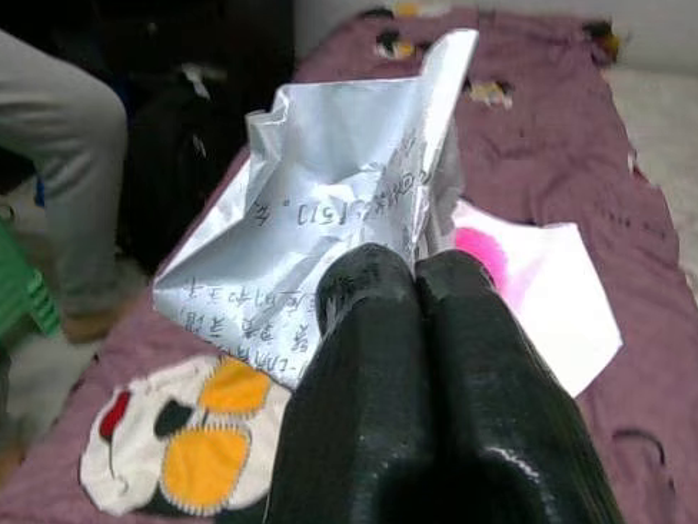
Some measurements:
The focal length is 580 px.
Compute the depth of the white-and-pink sheet located at x=551, y=297 in camera coordinates. A rough figure will do.
=> Depth: 14 cm.
Which is the more distant of pixel x=681, y=400 and pixel x=484, y=224?
=> Probably pixel x=681, y=400.
I need the actual distance from pixel x=346, y=188 to the white-and-pink sheet located at x=551, y=297, not the on-screen one. A rough figure will do.
=> Best guess: 6 cm.
Is the crumpled paper located at x=338, y=215 set back farther from the camera than pixel x=113, y=126? Return a boolean.
=> False
Give me the direct distance from the crumpled paper located at x=338, y=215 to pixel x=525, y=352. A rough figure will do.
=> It's about 8 cm.
Is pixel x=525, y=352 out past 10 cm from the camera? Return a boolean.
=> False
If I'm looking through this camera, how far away is pixel x=346, y=188? A rough figure will do.
=> The camera is 14 cm from pixel x=346, y=188.
